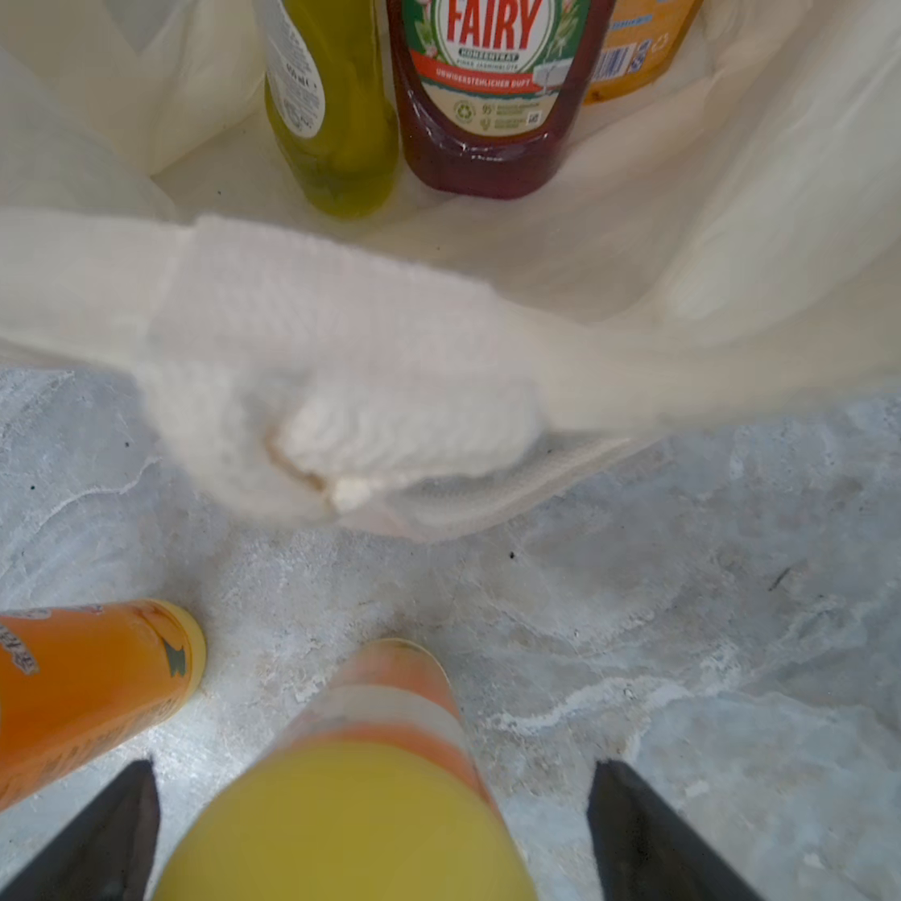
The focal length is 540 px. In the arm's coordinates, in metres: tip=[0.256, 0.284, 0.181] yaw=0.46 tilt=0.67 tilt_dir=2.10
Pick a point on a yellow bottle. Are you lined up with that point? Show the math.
Yellow bottle: at (332, 115)
Going straight down, the gripper lands at: (409, 673)
Error right in the picture ~ -0.032 m
Error up in the picture ~ 0.224 m
Picture right, in the arm's axes = (cos(yaw), sin(yaw)) = (cos(0.46), sin(0.46)) = (0.896, 0.444)
Picture up, in the arm's axes = (-sin(yaw), cos(yaw)) = (-0.444, 0.896)
Move = error right * picture right + error up * picture up = -0.032 * (0.896, 0.444) + 0.224 * (-0.444, 0.896) = (-0.128, 0.186) m
New position = tip + move = (0.256, 0.284) + (-0.128, 0.186) = (0.128, 0.470) m
Length of the move = sqrt((-0.128)**2 + 0.186**2) = 0.226 m
Lined up (within 0.02 m)? 0.226 >= 0.02, so no
